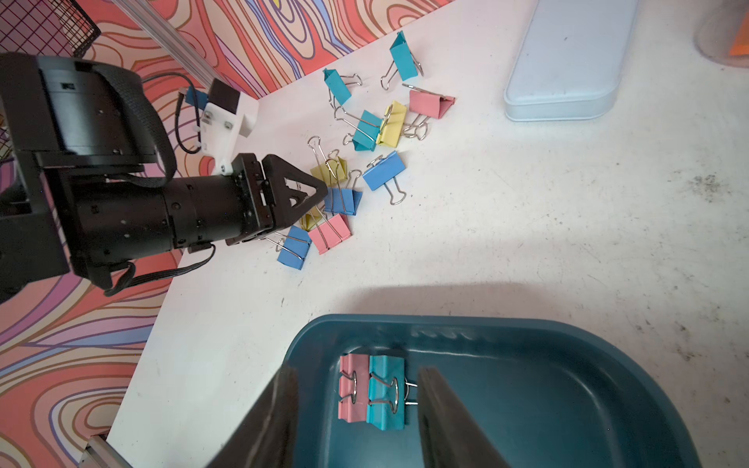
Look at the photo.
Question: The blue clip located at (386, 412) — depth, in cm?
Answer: 21.5cm

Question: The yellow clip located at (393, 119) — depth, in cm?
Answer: 35.3cm

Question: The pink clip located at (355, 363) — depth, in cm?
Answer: 24.2cm

